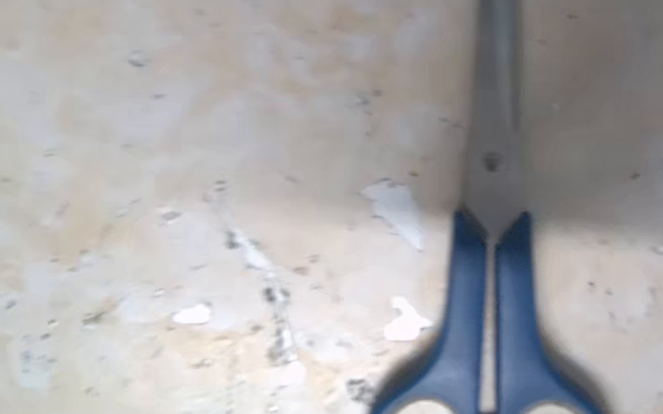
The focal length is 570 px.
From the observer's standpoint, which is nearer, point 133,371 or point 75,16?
point 75,16

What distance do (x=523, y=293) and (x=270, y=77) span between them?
3.20 inches

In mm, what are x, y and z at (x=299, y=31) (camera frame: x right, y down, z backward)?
(-8, -41, -140)

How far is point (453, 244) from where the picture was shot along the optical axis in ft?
0.48

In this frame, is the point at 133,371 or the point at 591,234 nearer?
the point at 591,234

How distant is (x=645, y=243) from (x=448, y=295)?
5.0 centimetres

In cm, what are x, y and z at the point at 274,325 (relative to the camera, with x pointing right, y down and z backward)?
(-1.5, 3.0, -15.8)

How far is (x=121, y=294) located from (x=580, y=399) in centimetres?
12.6

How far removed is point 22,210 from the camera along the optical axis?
0.16 meters

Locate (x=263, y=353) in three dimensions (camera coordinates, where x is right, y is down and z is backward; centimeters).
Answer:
(-1.9, 3.8, -16.1)

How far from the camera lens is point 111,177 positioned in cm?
15.5

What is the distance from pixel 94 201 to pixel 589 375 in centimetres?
14.0

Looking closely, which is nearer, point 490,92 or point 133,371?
point 490,92

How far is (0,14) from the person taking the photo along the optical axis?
14.9 centimetres

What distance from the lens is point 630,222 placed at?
0.458 ft

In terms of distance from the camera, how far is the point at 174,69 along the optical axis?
146 mm

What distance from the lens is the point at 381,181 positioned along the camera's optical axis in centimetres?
14.6

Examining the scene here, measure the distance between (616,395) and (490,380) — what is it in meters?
0.03

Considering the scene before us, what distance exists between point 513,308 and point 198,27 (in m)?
0.10

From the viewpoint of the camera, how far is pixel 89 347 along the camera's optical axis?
16.8cm

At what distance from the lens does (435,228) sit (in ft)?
0.48
